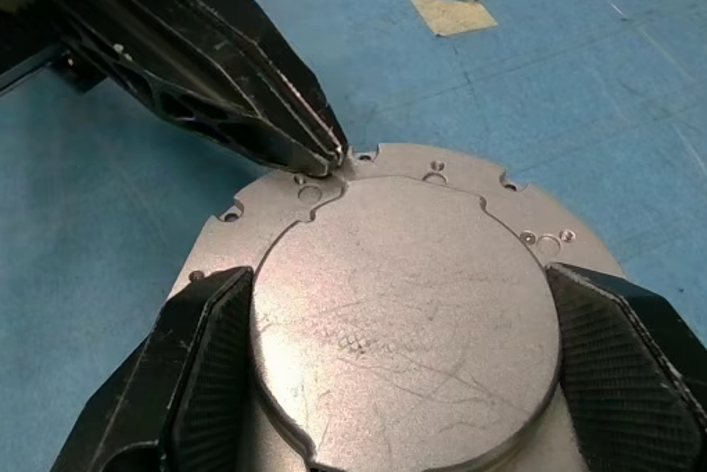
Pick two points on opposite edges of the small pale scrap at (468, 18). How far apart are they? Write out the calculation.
Physical span ≈ 2.9 cm
Edge pixels: (418, 13), (496, 21)
Span in the image = √((496 - 418)² + (21 - 13)²) = 78 px
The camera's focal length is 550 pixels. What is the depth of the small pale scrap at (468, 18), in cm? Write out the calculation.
Distance = focal length × physical span / span in the image = 550 × 2.9 / 78 = 20.4 cm
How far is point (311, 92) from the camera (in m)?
0.12
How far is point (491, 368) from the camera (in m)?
0.09
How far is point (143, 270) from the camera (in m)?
0.15
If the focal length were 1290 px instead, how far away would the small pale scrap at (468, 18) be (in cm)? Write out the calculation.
Distance = focal length × physical span / span in the image = 1290 × 2.9 / 78 = 48.0 cm
